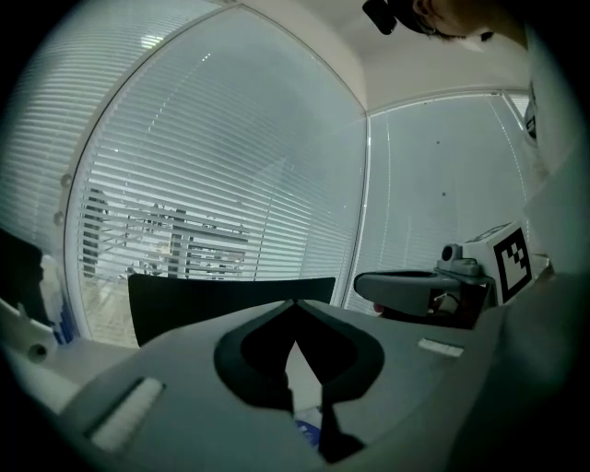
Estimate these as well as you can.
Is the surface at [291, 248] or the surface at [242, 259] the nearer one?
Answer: surface at [242, 259]
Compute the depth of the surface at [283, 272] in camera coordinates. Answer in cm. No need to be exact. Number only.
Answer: 49
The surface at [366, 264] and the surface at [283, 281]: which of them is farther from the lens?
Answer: surface at [366, 264]
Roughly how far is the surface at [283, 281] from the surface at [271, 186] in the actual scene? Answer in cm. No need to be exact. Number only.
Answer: 32
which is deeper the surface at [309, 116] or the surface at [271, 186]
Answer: surface at [309, 116]
